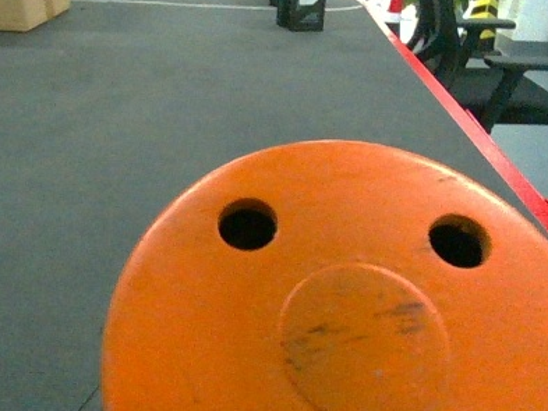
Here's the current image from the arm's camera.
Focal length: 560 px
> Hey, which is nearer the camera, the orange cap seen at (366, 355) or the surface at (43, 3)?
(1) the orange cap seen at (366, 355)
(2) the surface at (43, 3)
1
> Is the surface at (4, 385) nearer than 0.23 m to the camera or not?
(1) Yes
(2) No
2
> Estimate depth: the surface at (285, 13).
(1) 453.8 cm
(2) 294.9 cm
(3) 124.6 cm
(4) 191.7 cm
3
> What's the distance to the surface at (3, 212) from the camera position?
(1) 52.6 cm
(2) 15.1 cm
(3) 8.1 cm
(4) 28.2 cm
1
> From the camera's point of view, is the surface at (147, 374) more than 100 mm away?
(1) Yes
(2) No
2
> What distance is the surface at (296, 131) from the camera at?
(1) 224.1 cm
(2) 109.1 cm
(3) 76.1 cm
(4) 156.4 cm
3
